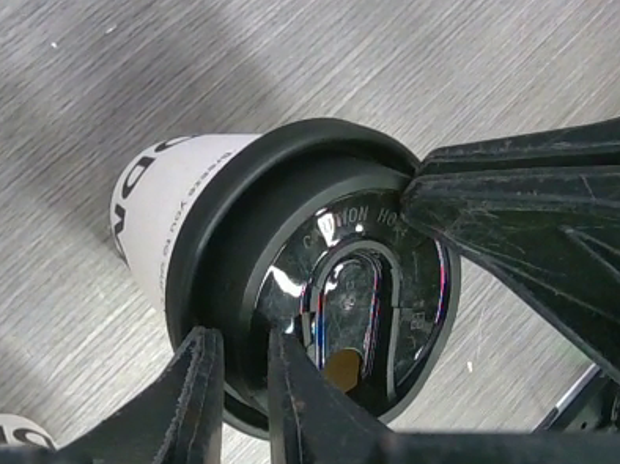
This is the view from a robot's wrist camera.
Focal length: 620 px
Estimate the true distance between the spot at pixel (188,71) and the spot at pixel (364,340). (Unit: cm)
Best guess: 13.6 centimeters.
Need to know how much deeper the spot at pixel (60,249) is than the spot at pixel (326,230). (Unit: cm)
8.2 centimeters behind.
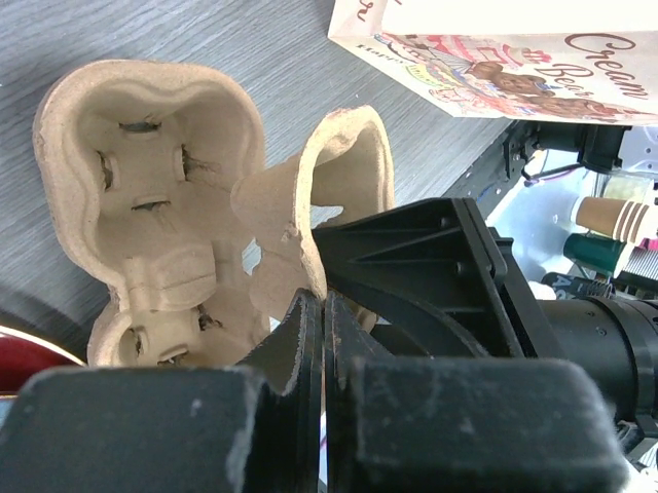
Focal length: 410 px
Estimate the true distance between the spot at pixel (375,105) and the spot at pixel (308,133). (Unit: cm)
Best guess: 8.1 centimeters.
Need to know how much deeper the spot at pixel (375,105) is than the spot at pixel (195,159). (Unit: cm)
12.6 centimeters behind.
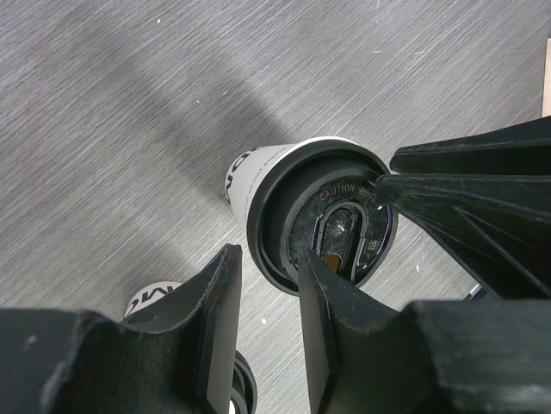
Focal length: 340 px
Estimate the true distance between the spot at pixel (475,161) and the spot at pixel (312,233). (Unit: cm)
Best guess: 7.9 centimeters.
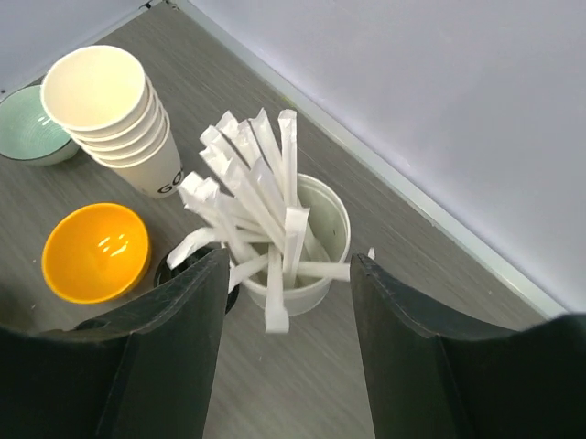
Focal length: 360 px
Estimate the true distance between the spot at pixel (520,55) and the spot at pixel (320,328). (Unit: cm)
Best guess: 32.2 centimeters.
